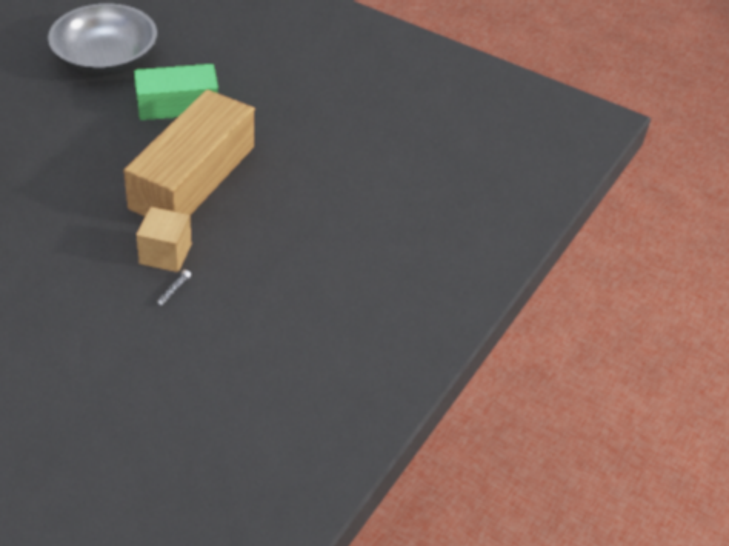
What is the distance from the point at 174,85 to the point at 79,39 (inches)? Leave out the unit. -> 5
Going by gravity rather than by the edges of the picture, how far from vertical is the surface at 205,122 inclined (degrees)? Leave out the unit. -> 90
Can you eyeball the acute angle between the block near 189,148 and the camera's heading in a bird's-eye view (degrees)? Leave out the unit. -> 23
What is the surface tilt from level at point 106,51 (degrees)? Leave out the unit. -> 0
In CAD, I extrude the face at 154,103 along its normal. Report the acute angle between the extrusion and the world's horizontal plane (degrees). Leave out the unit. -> 0
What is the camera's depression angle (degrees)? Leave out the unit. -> 47
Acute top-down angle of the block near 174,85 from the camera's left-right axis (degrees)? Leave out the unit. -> 12
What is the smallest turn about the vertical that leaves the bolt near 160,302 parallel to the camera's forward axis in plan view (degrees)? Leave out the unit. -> 24
